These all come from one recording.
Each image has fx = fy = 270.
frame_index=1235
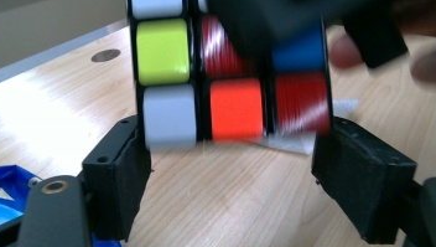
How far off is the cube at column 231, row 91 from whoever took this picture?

0.081 meters

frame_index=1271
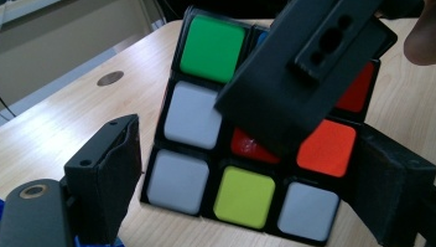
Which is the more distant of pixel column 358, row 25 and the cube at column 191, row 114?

the cube at column 191, row 114

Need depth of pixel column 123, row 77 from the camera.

0.449 meters

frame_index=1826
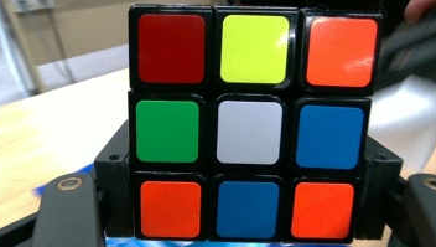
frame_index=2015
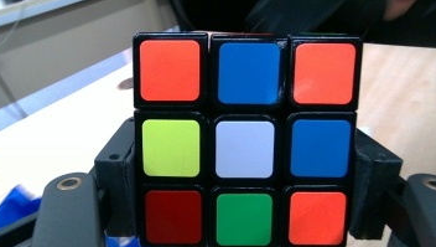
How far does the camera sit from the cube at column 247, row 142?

0.074 meters

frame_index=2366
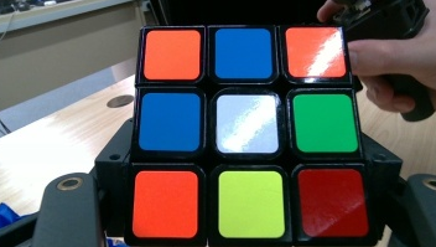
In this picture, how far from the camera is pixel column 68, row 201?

0.063 meters

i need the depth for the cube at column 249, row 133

0.075 meters

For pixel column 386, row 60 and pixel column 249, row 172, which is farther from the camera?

pixel column 386, row 60

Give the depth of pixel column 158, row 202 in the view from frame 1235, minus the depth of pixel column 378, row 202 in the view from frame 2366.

0.128 meters

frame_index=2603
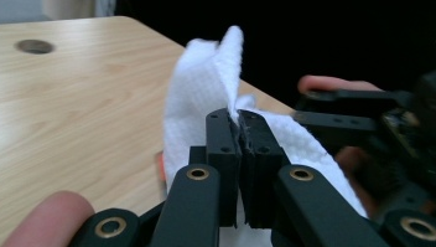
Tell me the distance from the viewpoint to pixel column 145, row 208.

0.231 meters

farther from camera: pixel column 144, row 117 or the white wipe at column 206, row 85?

pixel column 144, row 117

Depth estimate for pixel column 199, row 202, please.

0.062 meters

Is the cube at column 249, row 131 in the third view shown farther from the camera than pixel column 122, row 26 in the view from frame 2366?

nope

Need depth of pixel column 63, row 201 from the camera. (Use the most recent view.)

0.059 meters

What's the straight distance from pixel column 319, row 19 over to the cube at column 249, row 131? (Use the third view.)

0.030 meters

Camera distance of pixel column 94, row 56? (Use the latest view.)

0.411 meters

